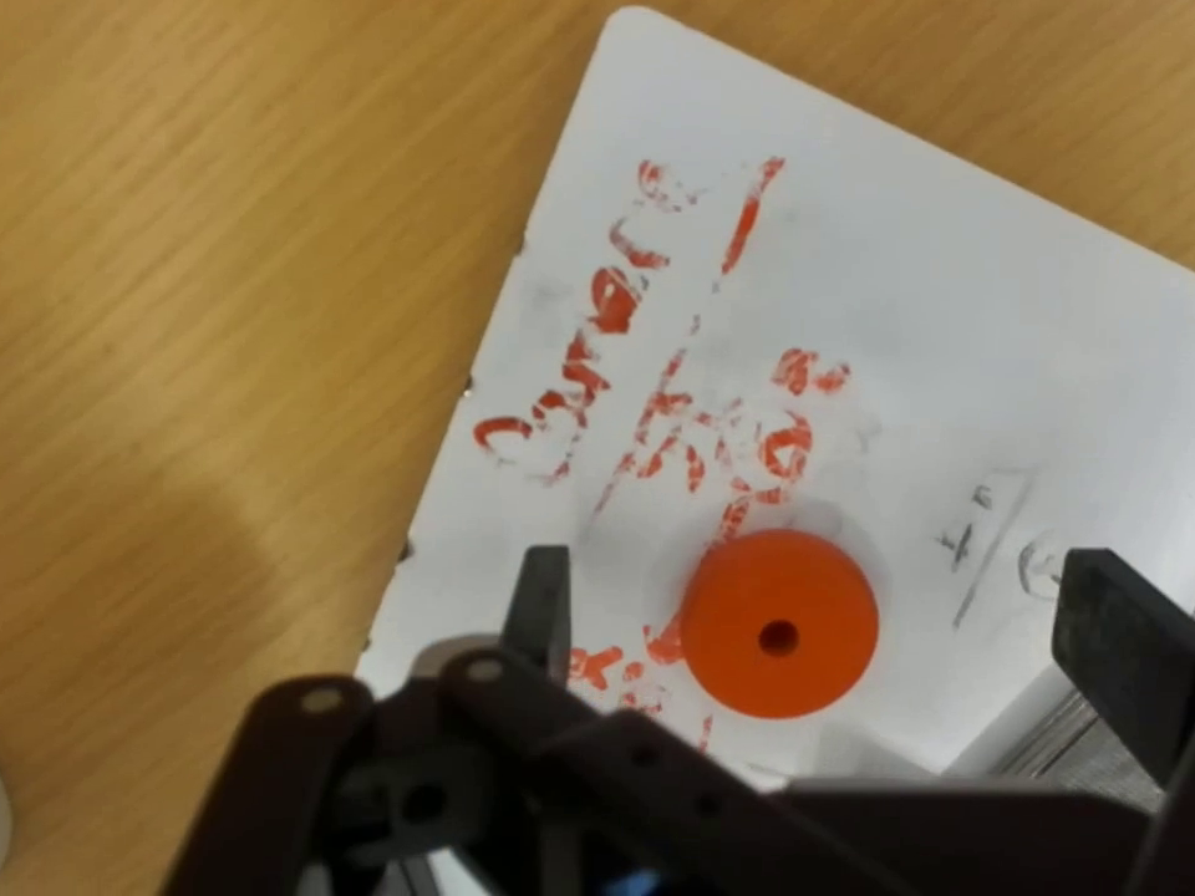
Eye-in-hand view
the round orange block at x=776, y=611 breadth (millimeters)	37
